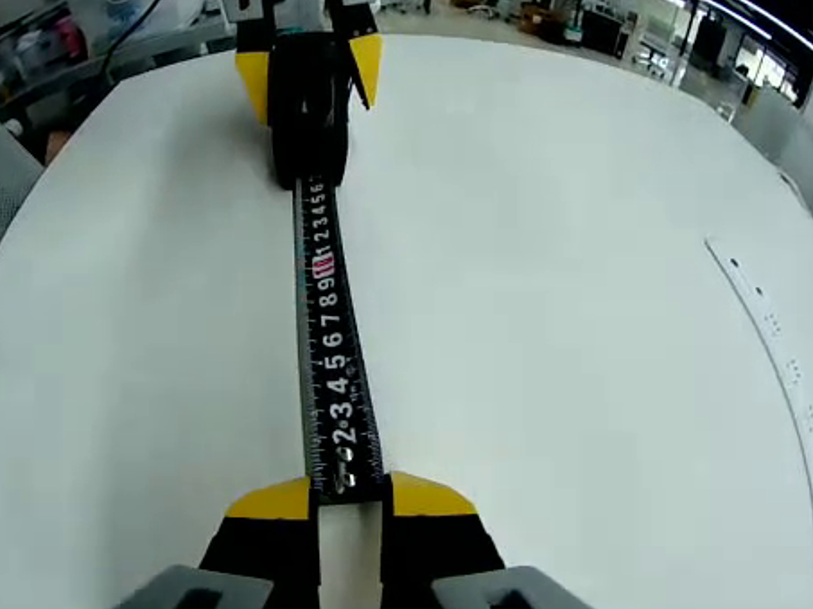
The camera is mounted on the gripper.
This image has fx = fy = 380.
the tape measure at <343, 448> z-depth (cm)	12.2
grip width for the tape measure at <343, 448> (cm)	2.3
